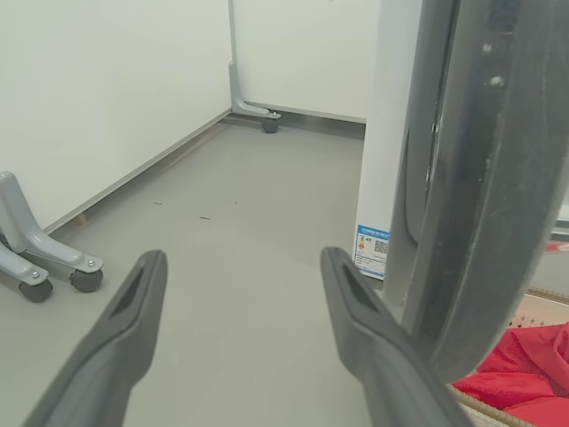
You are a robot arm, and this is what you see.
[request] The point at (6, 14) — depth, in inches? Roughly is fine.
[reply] Approximately 25 in
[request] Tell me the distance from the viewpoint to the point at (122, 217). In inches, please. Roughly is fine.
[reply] Approximately 33 in
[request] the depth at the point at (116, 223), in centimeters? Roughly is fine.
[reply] Approximately 83 cm
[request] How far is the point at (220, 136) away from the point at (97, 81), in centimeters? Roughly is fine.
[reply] Approximately 43 cm
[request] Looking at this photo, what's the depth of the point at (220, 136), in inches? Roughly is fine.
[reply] Approximately 47 in
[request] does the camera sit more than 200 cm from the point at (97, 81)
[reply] Nope
